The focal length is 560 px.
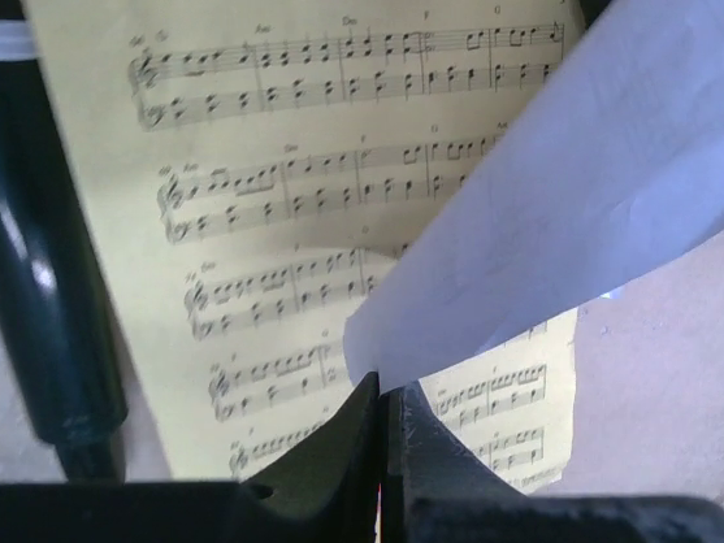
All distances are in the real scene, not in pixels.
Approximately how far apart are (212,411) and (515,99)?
0.613 ft

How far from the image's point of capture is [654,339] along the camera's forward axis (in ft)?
1.00

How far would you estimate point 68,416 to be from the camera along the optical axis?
0.20 metres

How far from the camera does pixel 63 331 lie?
0.628 ft

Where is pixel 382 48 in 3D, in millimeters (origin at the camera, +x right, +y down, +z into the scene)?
(8, -83, 209)

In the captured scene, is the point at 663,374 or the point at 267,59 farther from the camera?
the point at 663,374

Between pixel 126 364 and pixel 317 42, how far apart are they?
0.479 ft

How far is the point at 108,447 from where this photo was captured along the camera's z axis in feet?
0.73

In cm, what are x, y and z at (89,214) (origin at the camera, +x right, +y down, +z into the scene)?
(-9.6, -2.0, 20.8)

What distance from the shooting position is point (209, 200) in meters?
0.21

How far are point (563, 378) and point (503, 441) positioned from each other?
0.05 metres

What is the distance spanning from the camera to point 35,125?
0.541ft

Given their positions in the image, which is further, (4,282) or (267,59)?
(267,59)

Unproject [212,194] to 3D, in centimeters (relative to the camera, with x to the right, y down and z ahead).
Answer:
(-5.5, -2.9, 21.5)

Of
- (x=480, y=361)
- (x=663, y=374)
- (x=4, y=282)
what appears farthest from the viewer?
(x=663, y=374)

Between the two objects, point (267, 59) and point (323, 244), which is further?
point (323, 244)

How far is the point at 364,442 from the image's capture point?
9.4 cm

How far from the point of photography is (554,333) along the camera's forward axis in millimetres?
283

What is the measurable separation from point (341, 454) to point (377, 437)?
15mm

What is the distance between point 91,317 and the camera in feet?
0.65

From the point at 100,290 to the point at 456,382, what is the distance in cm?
16.4

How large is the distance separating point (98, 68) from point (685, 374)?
0.34m

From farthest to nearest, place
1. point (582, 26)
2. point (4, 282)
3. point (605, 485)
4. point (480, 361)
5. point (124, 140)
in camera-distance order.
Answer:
point (605, 485) > point (480, 361) > point (582, 26) > point (124, 140) > point (4, 282)
